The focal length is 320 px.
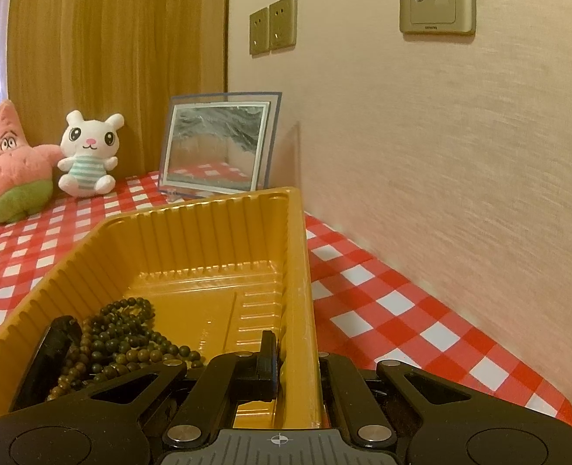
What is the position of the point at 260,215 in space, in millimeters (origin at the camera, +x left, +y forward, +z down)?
(21, 272, -14)

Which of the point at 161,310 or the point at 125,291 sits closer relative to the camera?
the point at 161,310

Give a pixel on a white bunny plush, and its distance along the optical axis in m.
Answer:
[89,152], 0.515 m

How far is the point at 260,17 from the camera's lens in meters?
0.486

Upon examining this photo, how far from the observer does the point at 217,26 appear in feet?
2.020

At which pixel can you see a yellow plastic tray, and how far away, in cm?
[210, 230], 27.6 cm

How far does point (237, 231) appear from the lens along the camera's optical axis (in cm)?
27.7

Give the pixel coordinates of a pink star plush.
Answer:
(13, 165)

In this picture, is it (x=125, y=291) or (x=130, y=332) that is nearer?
(x=130, y=332)

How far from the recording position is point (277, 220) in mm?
273

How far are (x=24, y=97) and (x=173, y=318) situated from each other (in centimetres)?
61.8

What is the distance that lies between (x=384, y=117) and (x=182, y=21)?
53.8 cm

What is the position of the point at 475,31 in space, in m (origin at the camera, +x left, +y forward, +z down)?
(-0.153, 0.193, -0.167)

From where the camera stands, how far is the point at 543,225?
0.599ft

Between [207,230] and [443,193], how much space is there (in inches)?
8.32

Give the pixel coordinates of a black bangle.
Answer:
[50,352]

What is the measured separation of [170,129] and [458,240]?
46.4 cm

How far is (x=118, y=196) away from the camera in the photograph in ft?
1.787

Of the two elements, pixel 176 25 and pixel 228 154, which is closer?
pixel 228 154

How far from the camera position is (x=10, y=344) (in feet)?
0.433

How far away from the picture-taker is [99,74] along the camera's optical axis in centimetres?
53.7
